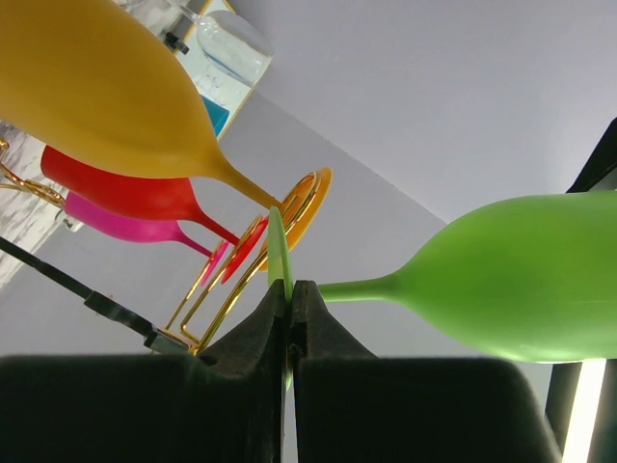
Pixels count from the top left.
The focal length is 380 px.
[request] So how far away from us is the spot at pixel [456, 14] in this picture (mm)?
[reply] 565 mm
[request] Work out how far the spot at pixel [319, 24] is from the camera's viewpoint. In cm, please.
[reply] 68.2 cm
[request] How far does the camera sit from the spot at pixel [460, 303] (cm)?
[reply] 16.2 cm
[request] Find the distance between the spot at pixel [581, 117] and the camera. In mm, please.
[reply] 621 mm
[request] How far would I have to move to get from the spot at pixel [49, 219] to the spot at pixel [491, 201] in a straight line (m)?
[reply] 0.914 m
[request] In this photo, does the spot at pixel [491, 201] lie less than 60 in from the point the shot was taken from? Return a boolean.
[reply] true
